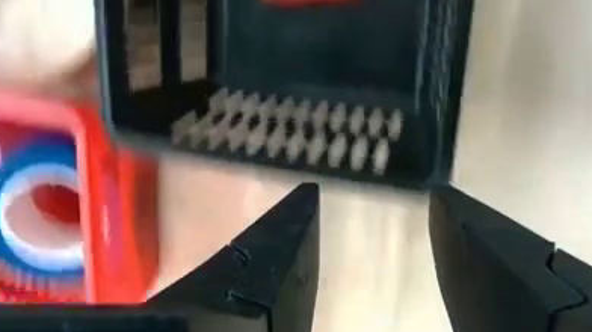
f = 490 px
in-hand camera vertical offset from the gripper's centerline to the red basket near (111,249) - 49 millimeters down
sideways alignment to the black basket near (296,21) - 23 millimeters to the left
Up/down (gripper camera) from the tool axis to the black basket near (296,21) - up
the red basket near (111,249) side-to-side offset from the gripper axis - 94 millimeters to the left
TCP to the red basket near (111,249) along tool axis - 61 millimeters
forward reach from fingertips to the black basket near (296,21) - 91 millimeters
